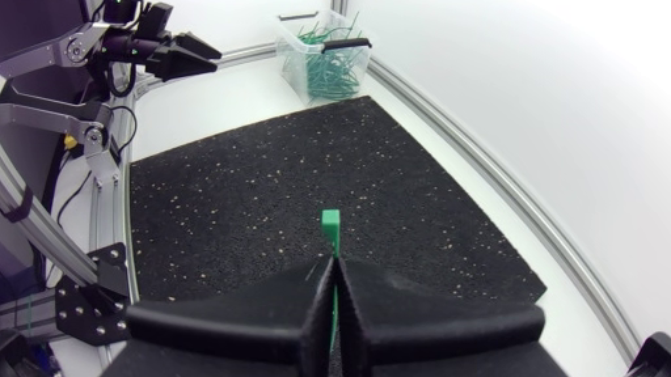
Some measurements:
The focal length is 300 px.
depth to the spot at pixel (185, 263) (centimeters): 40
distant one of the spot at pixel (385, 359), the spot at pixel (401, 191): spot at pixel (401, 191)
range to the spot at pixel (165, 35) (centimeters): 35
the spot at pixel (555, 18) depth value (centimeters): 34
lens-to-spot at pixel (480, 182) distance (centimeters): 57
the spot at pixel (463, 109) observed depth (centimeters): 63
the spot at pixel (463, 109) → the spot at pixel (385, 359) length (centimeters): 69
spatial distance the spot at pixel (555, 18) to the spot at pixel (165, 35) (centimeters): 63
